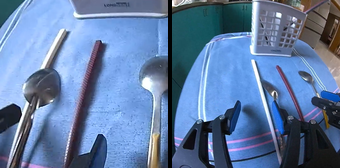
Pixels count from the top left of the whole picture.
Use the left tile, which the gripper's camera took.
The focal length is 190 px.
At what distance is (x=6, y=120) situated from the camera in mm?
160

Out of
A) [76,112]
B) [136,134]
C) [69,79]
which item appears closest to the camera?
[136,134]

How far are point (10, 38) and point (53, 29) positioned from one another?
0.093m

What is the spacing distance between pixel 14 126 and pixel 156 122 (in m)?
0.145

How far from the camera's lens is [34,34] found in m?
0.285

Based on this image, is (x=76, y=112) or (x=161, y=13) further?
(x=161, y=13)

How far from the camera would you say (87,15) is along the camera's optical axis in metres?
0.252

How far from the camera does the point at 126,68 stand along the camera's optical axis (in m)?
0.181

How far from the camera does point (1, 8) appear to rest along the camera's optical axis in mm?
702

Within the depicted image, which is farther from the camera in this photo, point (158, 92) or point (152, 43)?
point (152, 43)

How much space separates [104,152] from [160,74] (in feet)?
0.264

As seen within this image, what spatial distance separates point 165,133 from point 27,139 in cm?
12.9

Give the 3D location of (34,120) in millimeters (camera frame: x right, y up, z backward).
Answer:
(-52, -35, -188)

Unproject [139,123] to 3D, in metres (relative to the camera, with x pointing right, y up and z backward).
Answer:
(0.044, -0.032, -0.144)

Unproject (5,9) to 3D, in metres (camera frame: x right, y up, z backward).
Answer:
(-0.358, 0.309, -0.722)

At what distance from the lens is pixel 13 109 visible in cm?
16.7

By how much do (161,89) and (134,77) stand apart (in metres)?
0.034

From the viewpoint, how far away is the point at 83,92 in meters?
0.183

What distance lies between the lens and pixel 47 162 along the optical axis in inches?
6.13

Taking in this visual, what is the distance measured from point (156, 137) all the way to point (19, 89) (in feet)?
0.550

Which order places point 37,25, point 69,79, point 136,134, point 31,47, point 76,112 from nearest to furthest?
point 136,134 < point 76,112 < point 69,79 < point 31,47 < point 37,25

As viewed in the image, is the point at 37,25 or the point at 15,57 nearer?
the point at 15,57

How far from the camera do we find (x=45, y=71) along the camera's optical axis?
210 millimetres
